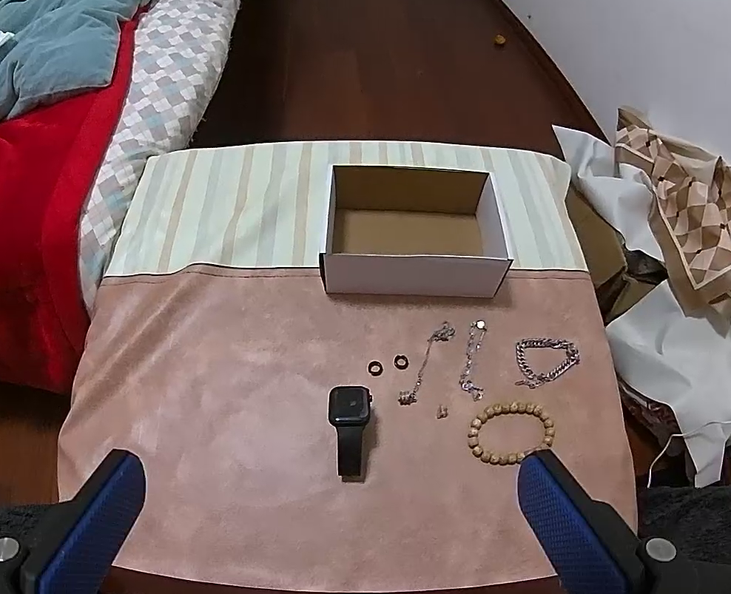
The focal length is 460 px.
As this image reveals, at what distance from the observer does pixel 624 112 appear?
947 mm

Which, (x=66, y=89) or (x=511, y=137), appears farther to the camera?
(x=511, y=137)

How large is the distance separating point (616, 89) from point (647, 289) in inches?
27.28

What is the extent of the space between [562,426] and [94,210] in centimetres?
58.5

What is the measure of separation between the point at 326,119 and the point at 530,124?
0.663m

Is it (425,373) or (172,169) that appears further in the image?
(172,169)

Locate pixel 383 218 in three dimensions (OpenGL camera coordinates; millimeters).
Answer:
(22, 91, -524)

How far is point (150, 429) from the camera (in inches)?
15.20

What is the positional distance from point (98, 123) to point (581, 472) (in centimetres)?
75.9

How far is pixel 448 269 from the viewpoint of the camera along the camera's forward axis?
433 mm

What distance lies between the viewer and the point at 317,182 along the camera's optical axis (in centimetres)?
55.2

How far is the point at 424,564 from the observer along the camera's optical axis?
0.336 metres

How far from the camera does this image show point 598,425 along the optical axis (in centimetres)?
40.3

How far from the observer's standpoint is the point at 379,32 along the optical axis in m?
1.643

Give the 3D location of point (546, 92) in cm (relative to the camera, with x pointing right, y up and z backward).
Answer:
(67.6, 75.4, -146.4)

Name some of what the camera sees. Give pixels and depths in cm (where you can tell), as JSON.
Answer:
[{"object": "wooden bead bracelet", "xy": [511, 433]}, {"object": "thick silver chain bracelet", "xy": [548, 361]}, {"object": "black smartwatch", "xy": [350, 429], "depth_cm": 35.5}, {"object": "pink table mat", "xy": [215, 410], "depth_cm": 40.1}]

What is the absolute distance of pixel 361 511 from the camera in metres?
0.360

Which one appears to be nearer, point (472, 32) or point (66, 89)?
point (66, 89)
